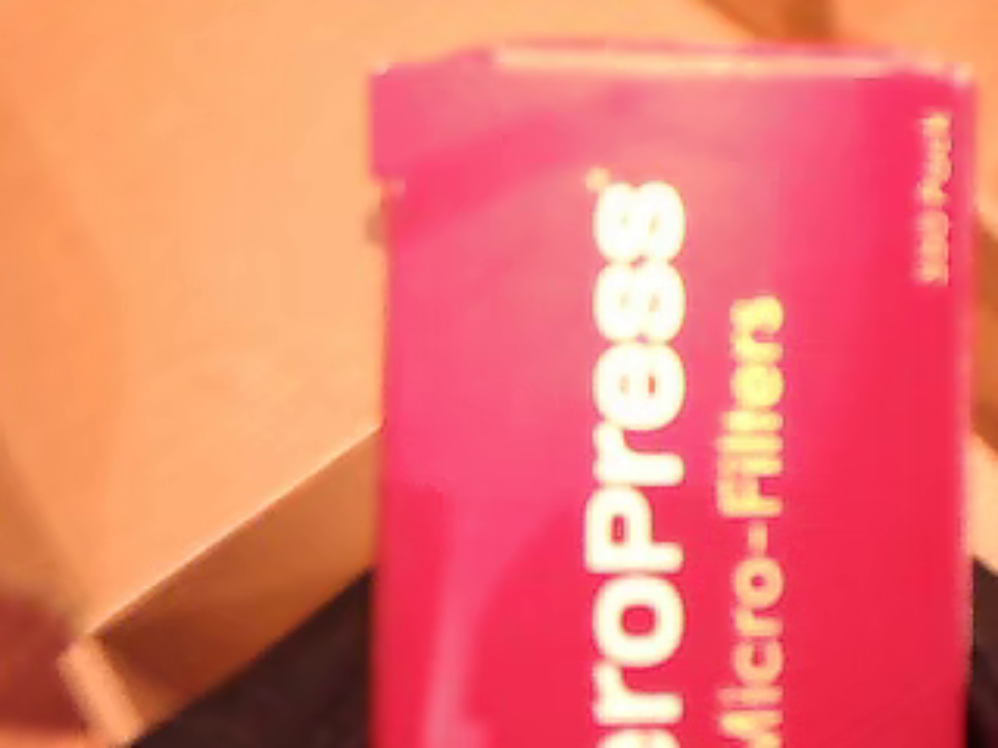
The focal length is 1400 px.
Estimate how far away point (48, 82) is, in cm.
37.8
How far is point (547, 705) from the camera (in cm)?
8.6
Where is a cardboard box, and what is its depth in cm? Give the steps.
Pixel: (672, 733)
Endpoints: (383, 501), (960, 508)
Span in pixels = sqrt((960 - 383)^2 + (508 - 501)^2) = 577 px
Real span: about 3.7 cm
Distance = focal length * real span / span in pixels = 1400 * 3.7 / 577 = 9.0 cm
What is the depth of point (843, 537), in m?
0.09
